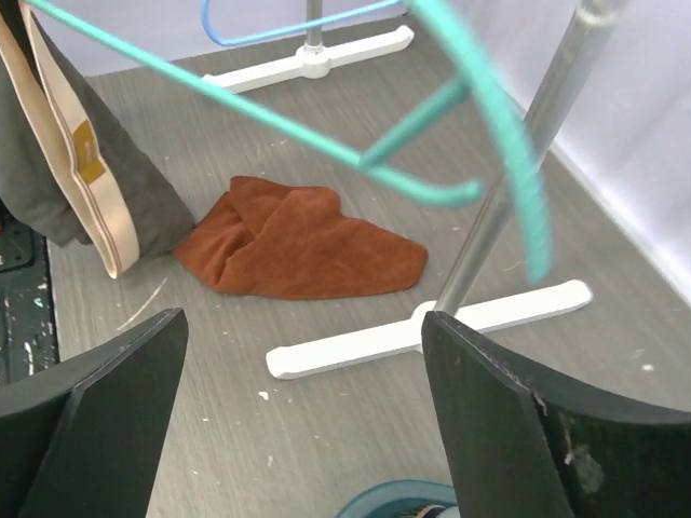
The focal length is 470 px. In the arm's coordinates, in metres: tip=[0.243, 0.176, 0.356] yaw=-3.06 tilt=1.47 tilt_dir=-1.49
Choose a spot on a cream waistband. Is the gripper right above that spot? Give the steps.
Cream waistband: at (54, 97)
Spot straight below the gripper: (282, 492)
Error right in the picture: about -0.182 m
Error up in the picture: about 0.228 m
Picture right, in the arm's axes = (cos(yaw), sin(yaw)) = (cos(-3.06), sin(-3.06)) = (-0.997, -0.082)
Picture up, in the arm's axes = (-sin(yaw), cos(yaw)) = (0.082, -0.997)
Move = error right * picture right + error up * picture up = -0.182 * (-0.997, -0.082) + 0.228 * (0.082, -0.997) = (0.200, -0.212) m
New position = tip + move = (0.243, 0.176) + (0.200, -0.212) = (0.443, -0.036) m
Distance to move = sqrt(0.200^2 + (-0.212)^2) = 0.291 m
Lined up (within 0.02 m)? 0.291 >= 0.02, so no
